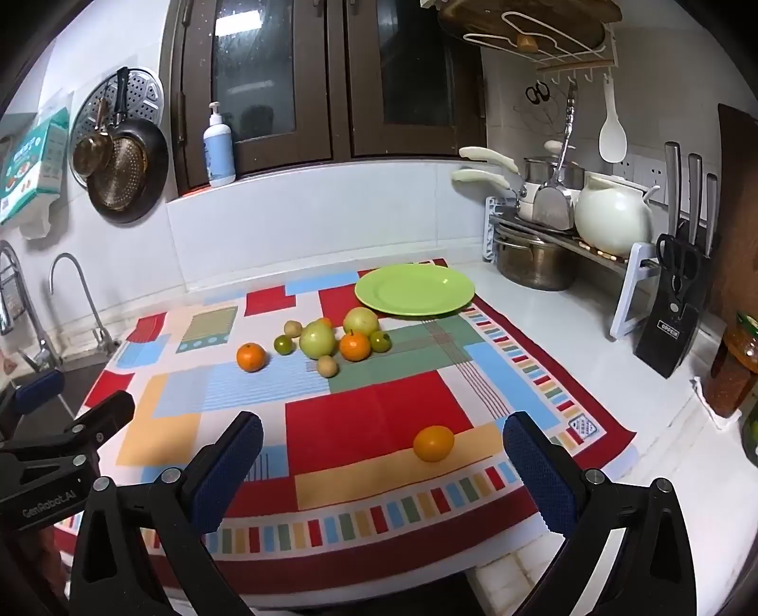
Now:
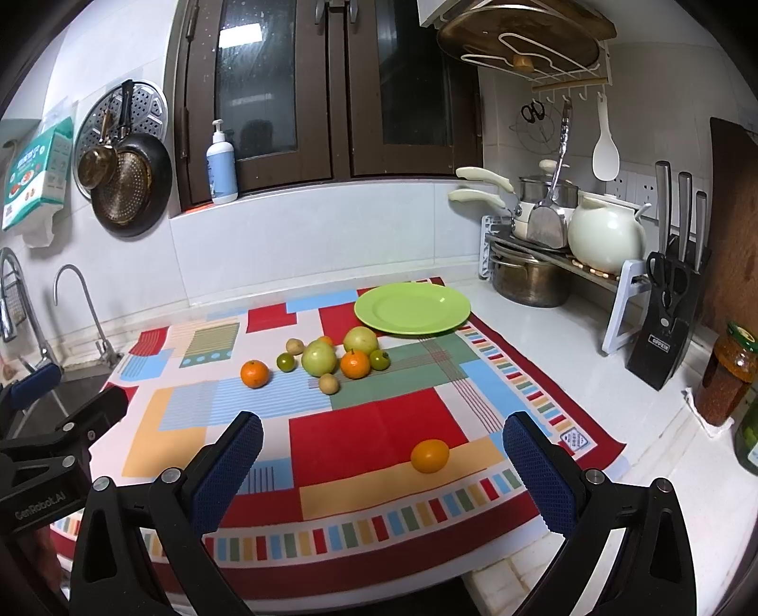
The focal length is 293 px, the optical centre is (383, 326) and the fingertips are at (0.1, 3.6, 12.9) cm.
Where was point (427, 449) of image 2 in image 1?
[431, 436]
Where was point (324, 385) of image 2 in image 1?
[322, 368]
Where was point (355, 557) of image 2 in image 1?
[352, 550]
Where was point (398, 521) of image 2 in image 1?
[398, 512]
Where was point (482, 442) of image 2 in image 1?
[487, 428]
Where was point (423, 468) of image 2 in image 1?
[425, 456]
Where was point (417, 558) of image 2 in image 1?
[417, 552]
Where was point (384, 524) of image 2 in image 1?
[383, 515]
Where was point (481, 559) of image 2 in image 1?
[486, 553]
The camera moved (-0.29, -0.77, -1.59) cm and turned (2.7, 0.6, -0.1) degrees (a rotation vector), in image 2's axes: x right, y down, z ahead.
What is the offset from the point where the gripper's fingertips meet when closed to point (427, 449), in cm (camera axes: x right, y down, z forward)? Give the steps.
In image 1: (431, 436)
Lens distortion: small
Without the rotation = (431, 436) rotated by (-2.7, -0.6, 0.1) degrees = (429, 452)
Disparity in y = 452 − 449 = 3 px, too small to triangulate
Estimated depth ≈ 25.6 cm
Right of the camera ≈ 4.2 cm
Down from the camera ≈ 11.6 cm
Offset = (right, down, depth) − fingertips = (4.2, 11.6, 25.6) − (0.1, 3.6, 12.9) = (4.1, 8.0, 12.7) cm
If I closed now, would that point be between the fingertips? no
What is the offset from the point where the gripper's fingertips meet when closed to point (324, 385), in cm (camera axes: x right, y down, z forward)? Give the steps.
In image 1: (322, 368)
Lens distortion: small
Without the rotation = (322, 368) rotated by (-2.7, -0.6, 0.1) degrees = (318, 382)
Disparity in x = 318 − 324 = -6 px, too small to triangulate
Estimated depth ≈ 36.3 cm
Right of the camera ≈ -7.5 cm
Down from the camera ≈ 7.6 cm
Offset = (right, down, depth) − fingertips = (-7.5, 7.6, 36.3) − (0.1, 3.6, 12.9) = (-7.6, 4.0, 23.4) cm
If I closed now, would that point be between the fingertips? no
